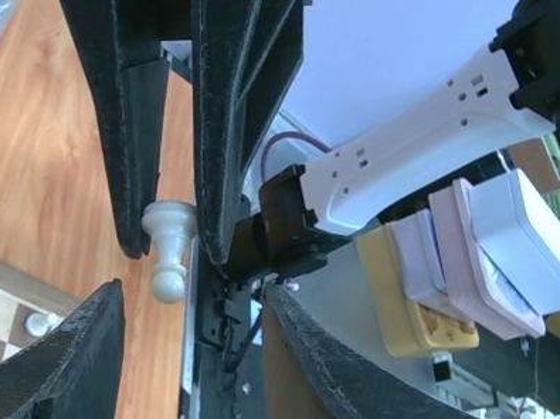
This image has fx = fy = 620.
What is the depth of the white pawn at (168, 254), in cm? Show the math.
True size ≈ 2.5 cm
Endpoints: (168, 201), (168, 303)
Size in the image = 303 − 201 = 102 px
Depth = focal length × true size / size in the image = 620 × 2.5 / 102 = 15.2 cm
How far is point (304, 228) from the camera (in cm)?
54.3
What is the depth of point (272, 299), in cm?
12.7
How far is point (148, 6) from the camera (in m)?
0.170
